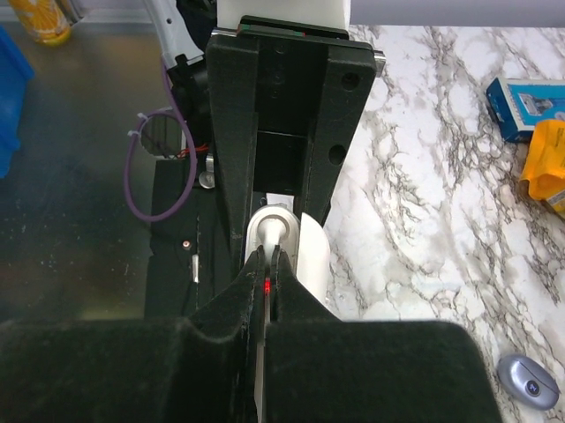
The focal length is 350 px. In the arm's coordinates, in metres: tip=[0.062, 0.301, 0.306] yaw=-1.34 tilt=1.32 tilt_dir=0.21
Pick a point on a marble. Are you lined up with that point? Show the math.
Marble: at (434, 235)
Where the gripper would land if lowered vertically: (258, 336)
Gap right in the image ~ 0.245 m
Gap up in the image ~ 0.133 m
Image right, in the arm's axes = (cos(yaw), sin(yaw)) = (cos(-1.34), sin(-1.34)) = (0.229, -0.973)
Image up, in the arm's axes = (-sin(yaw), cos(yaw)) = (0.973, 0.229)
Move = gap right * image right + gap up * image up = 0.245 * (0.229, -0.973) + 0.133 * (0.973, 0.229) = (0.186, -0.208) m
New position = tip + move = (0.062, 0.301) + (0.186, -0.208) = (0.248, 0.093) m
Distance to move = sqrt(0.186**2 + (-0.208)**2) = 0.279 m
Lined up (within 0.02 m)? 0.279 >= 0.02, so no
